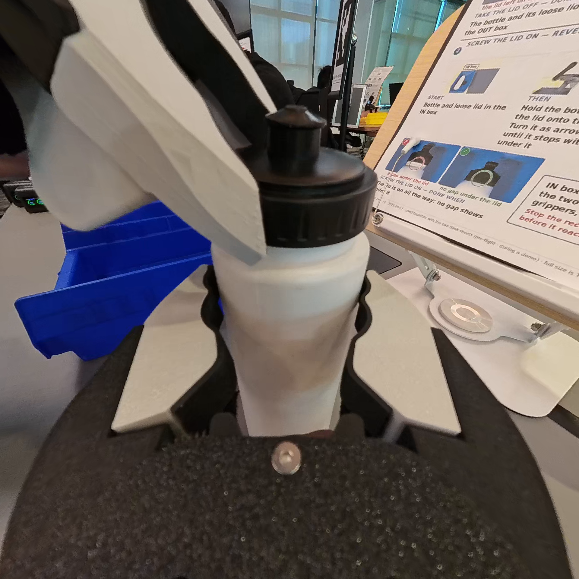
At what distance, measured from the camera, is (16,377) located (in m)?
0.254

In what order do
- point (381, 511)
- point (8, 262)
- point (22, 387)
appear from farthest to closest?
point (8, 262), point (22, 387), point (381, 511)

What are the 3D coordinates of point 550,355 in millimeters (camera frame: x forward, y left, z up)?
(279, -300, -76)

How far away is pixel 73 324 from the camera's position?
0.231 m

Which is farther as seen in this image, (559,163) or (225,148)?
(559,163)

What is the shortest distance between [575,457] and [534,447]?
3.0 centimetres

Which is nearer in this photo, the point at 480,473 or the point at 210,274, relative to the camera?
the point at 480,473

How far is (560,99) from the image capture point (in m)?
0.184

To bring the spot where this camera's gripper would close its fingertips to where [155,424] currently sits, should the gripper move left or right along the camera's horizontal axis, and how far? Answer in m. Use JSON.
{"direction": "left", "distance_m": 0.032}

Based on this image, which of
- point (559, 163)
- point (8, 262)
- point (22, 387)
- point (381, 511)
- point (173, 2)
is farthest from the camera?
point (8, 262)

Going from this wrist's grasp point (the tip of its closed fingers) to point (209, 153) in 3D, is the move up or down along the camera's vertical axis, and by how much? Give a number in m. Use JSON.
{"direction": "up", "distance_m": 0.022}

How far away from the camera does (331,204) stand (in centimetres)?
7.4

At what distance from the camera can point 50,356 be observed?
0.240 metres

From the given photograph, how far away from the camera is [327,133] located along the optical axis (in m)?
1.217

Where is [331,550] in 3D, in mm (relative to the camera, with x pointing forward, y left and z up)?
(38, -7, -41)

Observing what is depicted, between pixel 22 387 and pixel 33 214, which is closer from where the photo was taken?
pixel 22 387

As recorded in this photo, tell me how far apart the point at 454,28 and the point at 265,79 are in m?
0.973

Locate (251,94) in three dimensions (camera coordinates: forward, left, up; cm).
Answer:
(10.4, 1.7, 8.4)

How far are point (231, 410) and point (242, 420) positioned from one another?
15 mm

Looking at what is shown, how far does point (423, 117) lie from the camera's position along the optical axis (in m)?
0.256

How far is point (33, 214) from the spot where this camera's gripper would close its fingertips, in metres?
0.840

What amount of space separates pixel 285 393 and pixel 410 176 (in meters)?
0.253

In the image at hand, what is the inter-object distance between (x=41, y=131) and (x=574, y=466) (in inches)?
14.70

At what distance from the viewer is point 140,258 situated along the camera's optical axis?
411mm

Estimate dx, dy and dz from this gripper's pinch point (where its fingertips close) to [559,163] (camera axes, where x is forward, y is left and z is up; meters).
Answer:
(0.037, -0.201, 0.083)

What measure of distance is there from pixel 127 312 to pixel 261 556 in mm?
270

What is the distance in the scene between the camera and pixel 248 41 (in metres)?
1.521
